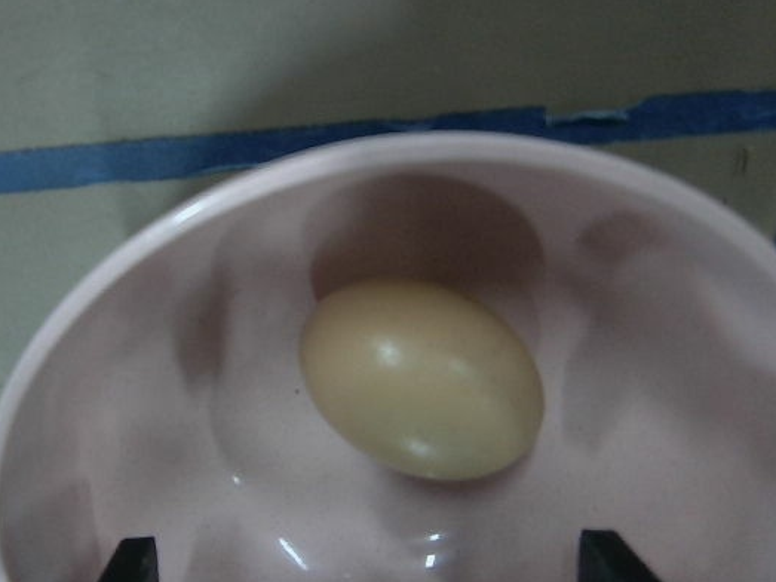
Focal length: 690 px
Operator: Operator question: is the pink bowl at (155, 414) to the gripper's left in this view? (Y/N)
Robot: Y
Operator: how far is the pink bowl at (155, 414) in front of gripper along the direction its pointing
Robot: around 0.006 meters
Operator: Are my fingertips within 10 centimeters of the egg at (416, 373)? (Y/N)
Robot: Y
